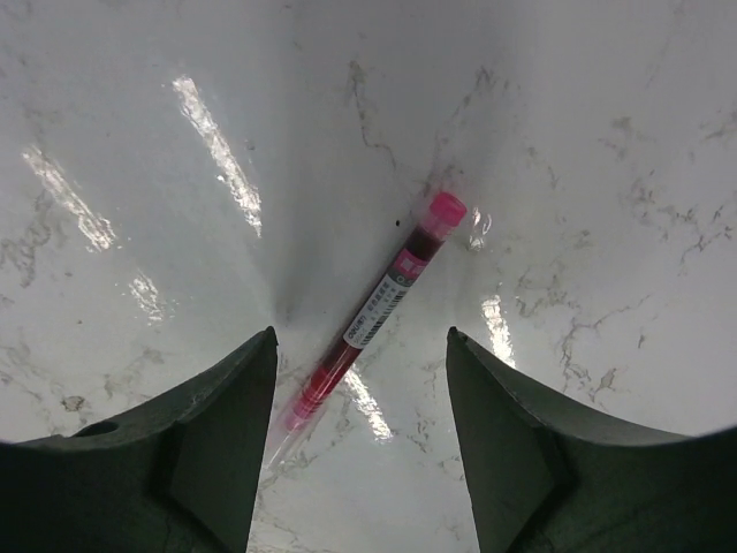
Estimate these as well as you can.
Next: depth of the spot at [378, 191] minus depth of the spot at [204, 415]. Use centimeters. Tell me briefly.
The spot at [378, 191] is 4.6cm farther back.
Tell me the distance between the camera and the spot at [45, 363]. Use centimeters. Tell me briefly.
Maybe 17.0cm.
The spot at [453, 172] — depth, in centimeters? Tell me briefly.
I'd say 12.5cm.
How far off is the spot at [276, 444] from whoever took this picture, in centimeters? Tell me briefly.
Close to 20.0cm.
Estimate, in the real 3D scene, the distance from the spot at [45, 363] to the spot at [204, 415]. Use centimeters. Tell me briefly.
roughly 12.8cm
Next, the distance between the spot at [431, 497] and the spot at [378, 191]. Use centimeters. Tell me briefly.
Just about 17.0cm.
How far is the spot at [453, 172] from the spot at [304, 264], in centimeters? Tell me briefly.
Approximately 5.3cm.
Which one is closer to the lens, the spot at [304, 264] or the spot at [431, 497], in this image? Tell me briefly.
Should be the spot at [304, 264].
